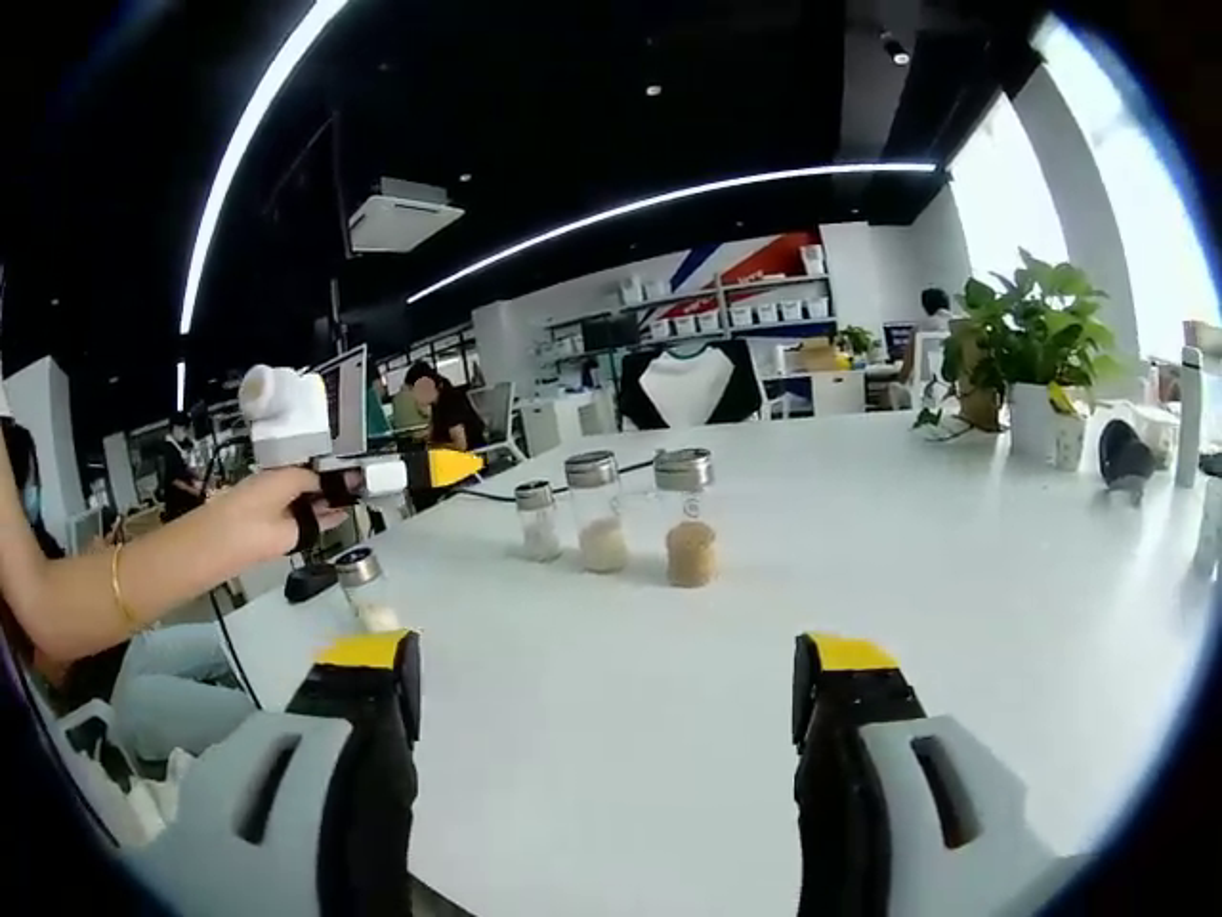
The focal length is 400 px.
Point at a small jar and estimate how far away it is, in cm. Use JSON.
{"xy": [592, 472], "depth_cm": 39.4}
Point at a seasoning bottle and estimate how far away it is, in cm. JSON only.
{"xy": [684, 469], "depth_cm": 33.7}
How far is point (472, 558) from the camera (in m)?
0.500
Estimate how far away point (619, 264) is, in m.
5.121
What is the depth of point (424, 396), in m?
2.145
